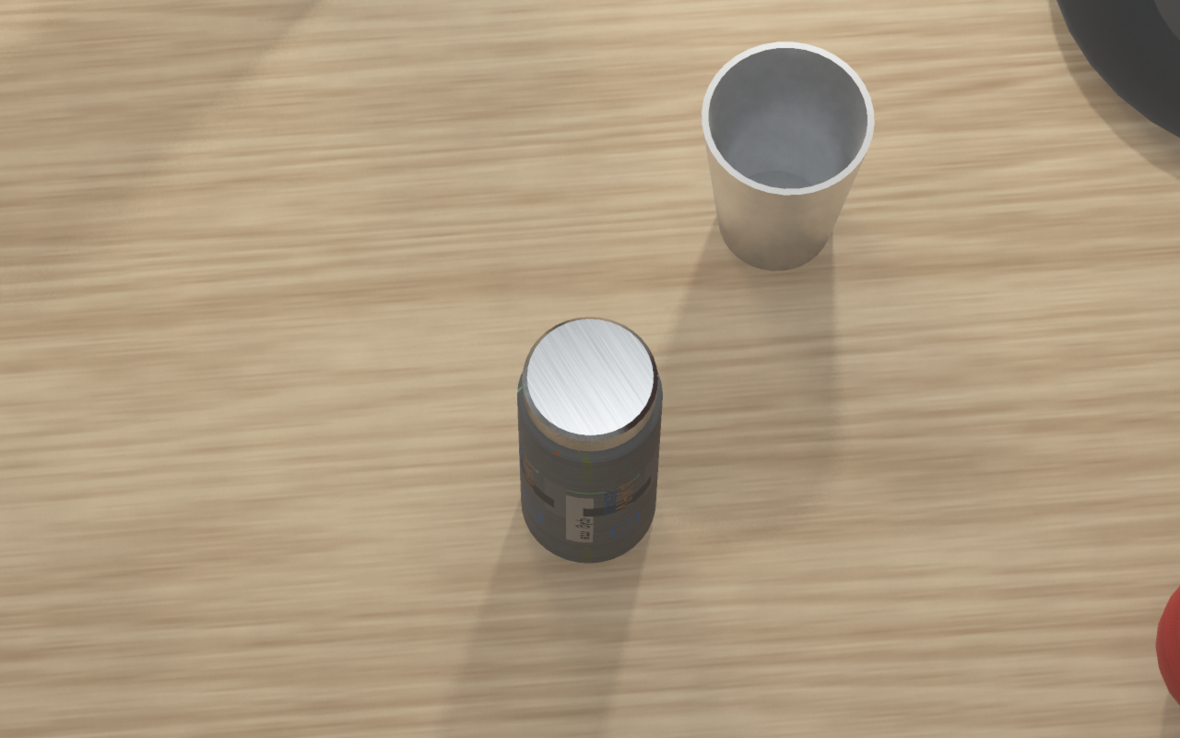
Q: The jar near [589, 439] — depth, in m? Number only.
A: 1.39
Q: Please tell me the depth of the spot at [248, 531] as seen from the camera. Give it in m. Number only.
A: 1.53
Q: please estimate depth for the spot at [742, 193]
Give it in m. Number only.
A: 1.50
